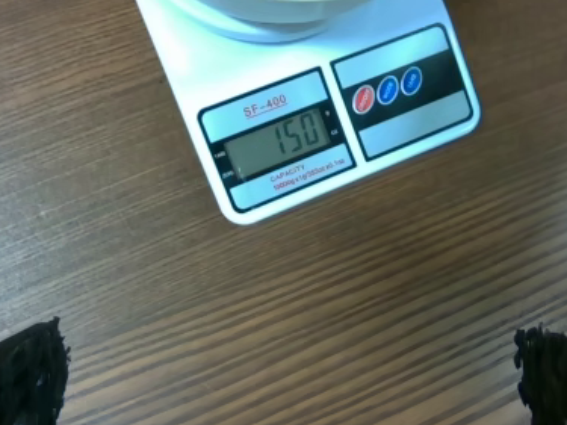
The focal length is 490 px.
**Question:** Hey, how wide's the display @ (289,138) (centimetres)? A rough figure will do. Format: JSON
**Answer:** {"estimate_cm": 2}

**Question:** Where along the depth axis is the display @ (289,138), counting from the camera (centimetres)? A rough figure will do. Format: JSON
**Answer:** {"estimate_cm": 25}

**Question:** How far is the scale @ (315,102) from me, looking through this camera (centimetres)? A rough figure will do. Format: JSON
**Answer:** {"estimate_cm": 25}

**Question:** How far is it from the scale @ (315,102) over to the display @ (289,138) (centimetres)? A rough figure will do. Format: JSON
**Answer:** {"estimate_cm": 2}

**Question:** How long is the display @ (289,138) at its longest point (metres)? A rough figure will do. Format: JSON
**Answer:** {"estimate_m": 0.05}

